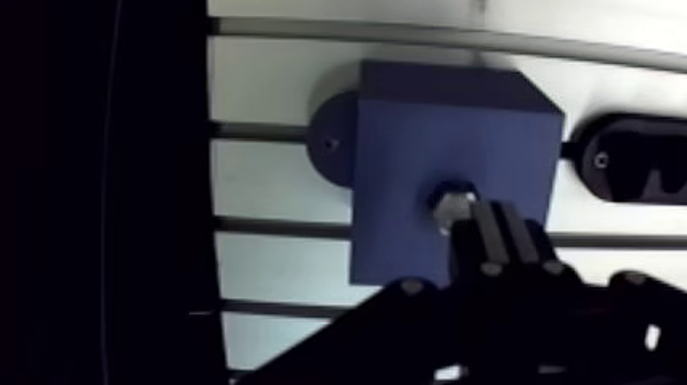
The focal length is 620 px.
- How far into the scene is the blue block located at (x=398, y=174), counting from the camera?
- 22.0cm
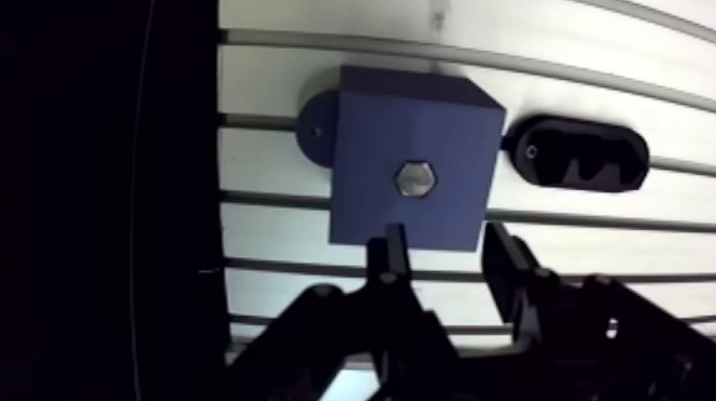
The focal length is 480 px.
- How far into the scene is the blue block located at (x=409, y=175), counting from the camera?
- 21.5cm
